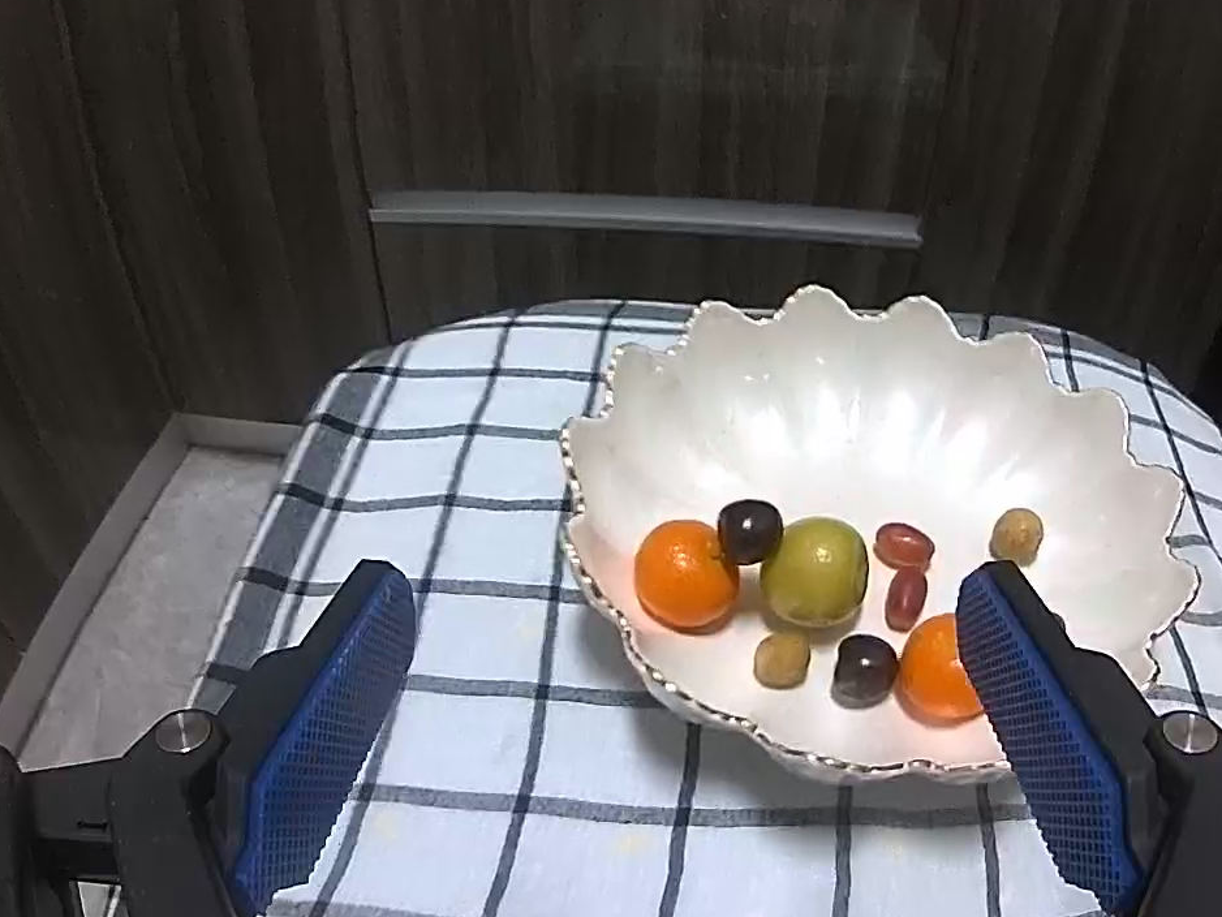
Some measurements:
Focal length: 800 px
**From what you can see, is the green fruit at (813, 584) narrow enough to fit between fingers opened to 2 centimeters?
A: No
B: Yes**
A: No

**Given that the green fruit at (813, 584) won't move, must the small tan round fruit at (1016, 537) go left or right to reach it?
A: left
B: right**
A: left

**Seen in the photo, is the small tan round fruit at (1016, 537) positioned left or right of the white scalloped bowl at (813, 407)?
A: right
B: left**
A: right

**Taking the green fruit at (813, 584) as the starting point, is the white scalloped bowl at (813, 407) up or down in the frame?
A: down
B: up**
B: up

